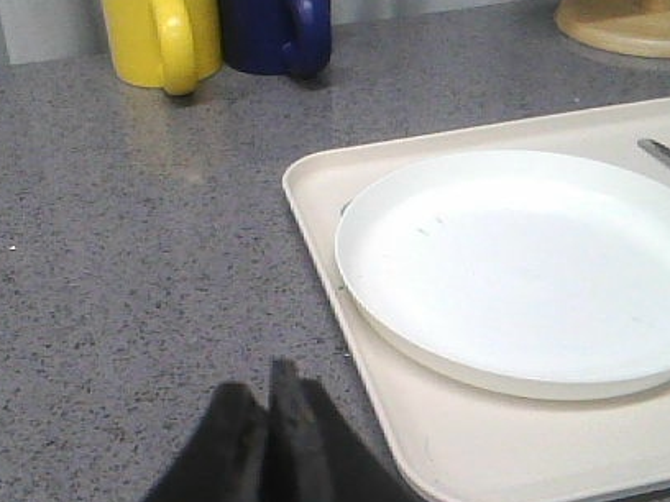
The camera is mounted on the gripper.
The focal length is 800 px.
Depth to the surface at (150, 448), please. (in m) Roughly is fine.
0.32 m
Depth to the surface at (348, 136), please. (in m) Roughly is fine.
0.53 m
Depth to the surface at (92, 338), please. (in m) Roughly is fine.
0.37 m
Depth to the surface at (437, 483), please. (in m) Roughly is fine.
0.30 m
